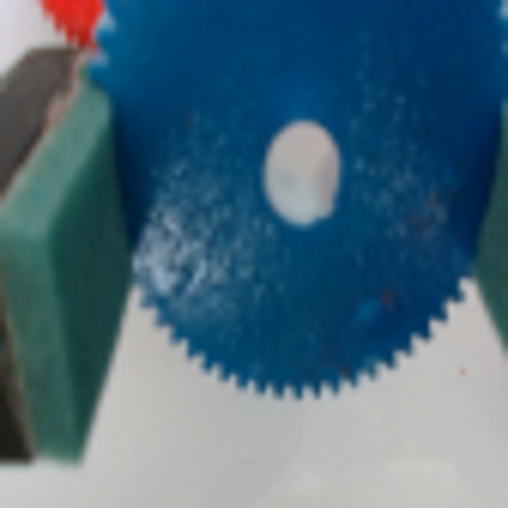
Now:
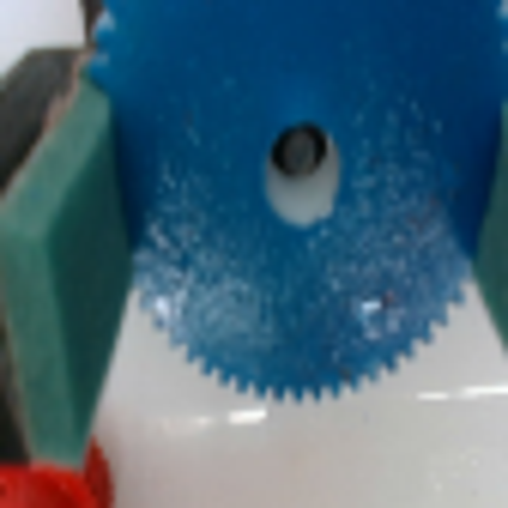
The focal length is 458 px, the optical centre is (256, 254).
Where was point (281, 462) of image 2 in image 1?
out of view
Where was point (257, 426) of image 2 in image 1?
out of view
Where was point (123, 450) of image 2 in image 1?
out of view
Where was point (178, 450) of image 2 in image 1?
out of view
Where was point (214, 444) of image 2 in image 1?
out of view
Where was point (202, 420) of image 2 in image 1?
out of view
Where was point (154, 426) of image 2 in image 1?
out of view
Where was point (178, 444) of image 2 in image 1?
out of view
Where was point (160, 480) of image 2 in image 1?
out of view
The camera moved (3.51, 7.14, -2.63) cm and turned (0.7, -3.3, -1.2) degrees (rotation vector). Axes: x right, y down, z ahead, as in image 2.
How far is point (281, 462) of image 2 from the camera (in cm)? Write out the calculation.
In image 1: out of view, so can't triangulate
Depth by eye ≈ 36.5 cm
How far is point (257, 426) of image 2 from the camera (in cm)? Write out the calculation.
In image 1: out of view, so can't triangulate
Depth by eye ≈ 35.3 cm
